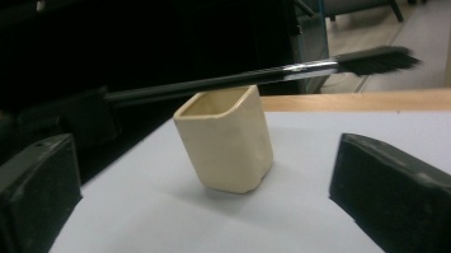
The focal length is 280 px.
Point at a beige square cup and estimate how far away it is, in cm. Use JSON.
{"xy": [220, 118], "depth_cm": 27.0}
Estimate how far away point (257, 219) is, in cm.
28.8
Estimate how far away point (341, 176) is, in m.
0.090
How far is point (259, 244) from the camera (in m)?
0.261
